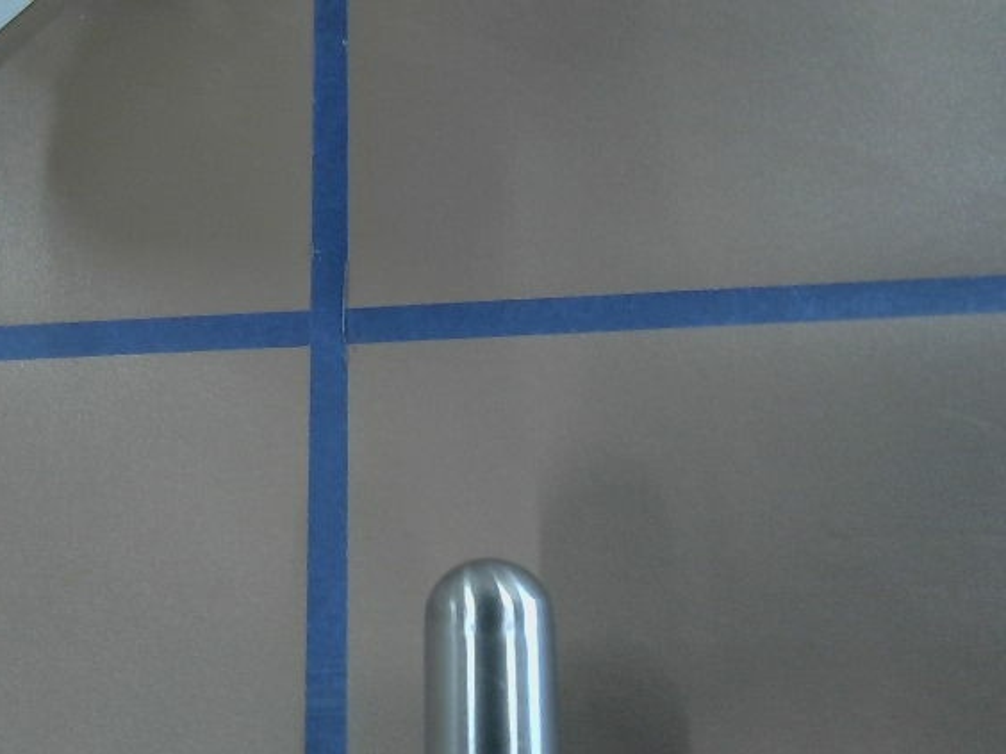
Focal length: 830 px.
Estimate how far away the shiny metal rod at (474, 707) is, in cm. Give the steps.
Physical size: about 2.3 cm
Edges: (427, 707), (553, 707)
Size in the image = 553 - 427 = 126 px
Depth = focal length * physical size / size in the image = 830 * 2.3 / 126 = 15.2 cm
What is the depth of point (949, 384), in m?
0.198
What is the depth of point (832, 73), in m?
0.217
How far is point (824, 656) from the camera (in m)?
0.187
